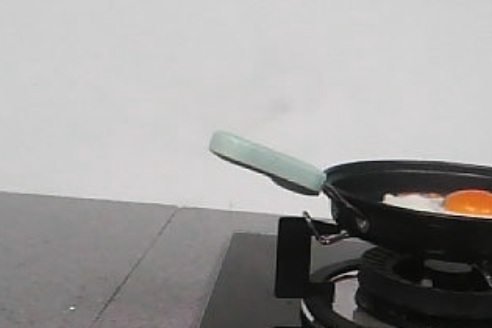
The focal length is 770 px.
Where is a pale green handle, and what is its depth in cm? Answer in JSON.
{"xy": [266, 160], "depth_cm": 37.7}
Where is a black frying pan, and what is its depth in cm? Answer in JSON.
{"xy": [453, 235], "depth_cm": 38.8}
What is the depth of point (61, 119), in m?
0.708
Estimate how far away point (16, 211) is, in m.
0.667
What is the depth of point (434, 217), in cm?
38.6
